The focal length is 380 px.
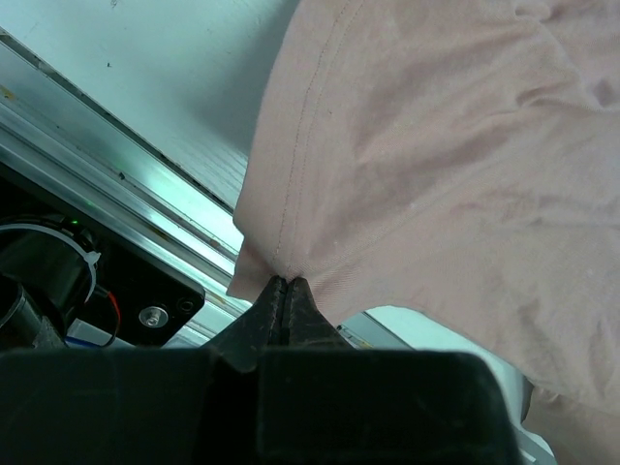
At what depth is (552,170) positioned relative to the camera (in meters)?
0.254

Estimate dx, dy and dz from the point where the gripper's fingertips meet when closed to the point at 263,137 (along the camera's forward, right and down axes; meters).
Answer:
(0.042, -0.015, -0.067)

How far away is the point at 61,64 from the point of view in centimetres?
19.1

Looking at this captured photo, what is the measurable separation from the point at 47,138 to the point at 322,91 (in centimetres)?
16.3

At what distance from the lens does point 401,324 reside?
32.4 cm

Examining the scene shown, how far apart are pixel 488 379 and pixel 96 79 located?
0.744 feet

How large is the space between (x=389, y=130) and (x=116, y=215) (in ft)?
0.585

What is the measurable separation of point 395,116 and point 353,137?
2.6 centimetres

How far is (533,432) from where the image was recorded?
414mm

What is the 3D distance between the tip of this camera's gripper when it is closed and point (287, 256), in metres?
0.009

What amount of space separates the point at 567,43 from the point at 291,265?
0.207 m

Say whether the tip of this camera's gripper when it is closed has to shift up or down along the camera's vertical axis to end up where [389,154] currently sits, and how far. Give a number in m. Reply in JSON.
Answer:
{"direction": "up", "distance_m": 0.063}

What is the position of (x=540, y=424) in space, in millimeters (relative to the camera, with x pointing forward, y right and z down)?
(397, 251, 199)

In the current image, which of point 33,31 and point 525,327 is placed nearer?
point 33,31

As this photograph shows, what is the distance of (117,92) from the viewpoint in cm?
20.2

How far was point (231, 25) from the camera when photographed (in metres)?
0.193

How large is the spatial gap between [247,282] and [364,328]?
0.624ft

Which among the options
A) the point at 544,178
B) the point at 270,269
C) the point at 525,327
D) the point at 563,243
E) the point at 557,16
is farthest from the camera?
the point at 525,327

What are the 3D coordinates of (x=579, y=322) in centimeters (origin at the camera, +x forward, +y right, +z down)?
(32.4, 23.9, 7.4)

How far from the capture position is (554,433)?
1.258ft

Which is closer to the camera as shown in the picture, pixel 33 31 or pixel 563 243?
pixel 33 31

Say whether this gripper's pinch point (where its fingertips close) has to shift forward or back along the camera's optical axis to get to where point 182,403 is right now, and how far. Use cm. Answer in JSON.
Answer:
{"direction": "back", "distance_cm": 11.5}

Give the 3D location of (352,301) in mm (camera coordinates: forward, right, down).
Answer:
(238, 31, 41)

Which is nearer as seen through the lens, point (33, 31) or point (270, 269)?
point (270, 269)

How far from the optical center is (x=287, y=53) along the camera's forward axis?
0.185m

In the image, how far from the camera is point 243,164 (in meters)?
0.232

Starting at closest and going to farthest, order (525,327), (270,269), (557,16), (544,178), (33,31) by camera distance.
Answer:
(270,269), (33,31), (557,16), (544,178), (525,327)
